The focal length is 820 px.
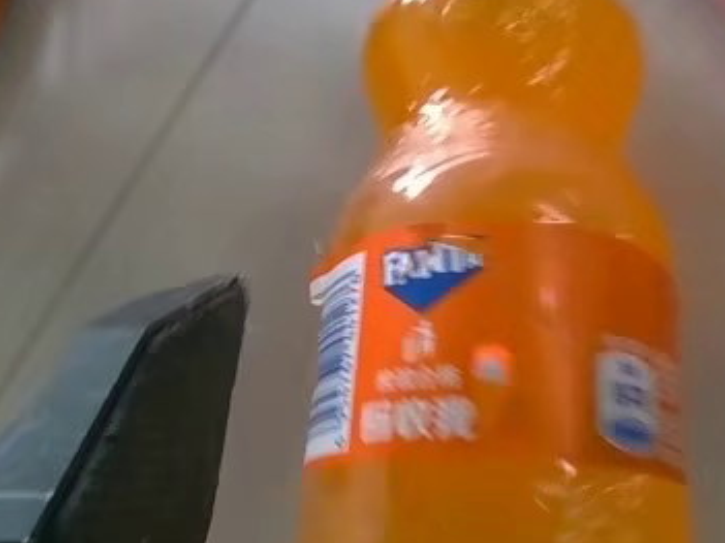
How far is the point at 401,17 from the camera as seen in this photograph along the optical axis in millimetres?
143

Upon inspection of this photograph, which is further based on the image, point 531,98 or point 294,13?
point 294,13

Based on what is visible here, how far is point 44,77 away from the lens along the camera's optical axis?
0.799 feet

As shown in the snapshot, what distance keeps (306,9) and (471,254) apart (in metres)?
0.139

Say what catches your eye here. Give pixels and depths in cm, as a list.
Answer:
- orange soda bottle [502,360]: 9.7 cm

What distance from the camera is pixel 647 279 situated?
0.104m

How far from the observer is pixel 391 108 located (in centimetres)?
14.9

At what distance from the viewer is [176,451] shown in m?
0.082

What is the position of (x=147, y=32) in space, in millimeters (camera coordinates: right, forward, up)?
(-61, 237, 68)

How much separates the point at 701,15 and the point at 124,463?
16.2 cm

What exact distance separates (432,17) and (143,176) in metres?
0.106

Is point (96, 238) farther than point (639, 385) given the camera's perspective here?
Yes

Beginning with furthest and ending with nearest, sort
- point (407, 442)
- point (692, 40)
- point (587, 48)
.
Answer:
1. point (692, 40)
2. point (587, 48)
3. point (407, 442)

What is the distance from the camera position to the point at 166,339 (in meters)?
0.081

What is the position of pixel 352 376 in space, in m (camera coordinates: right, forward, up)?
(-0.001, 0.107, -0.014)

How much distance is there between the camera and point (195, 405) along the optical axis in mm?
90

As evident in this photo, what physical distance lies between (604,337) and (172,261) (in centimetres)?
12.9

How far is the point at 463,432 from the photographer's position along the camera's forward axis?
94 millimetres
